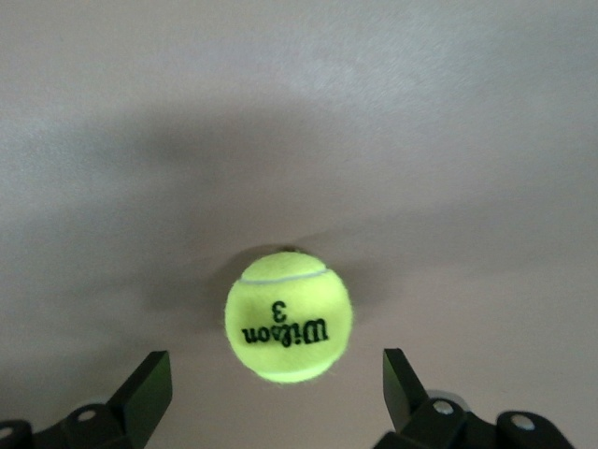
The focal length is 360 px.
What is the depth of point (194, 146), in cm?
19.9
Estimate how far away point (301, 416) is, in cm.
25.6
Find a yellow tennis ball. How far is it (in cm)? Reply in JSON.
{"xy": [289, 313], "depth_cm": 17.1}
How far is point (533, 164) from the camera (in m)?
0.210
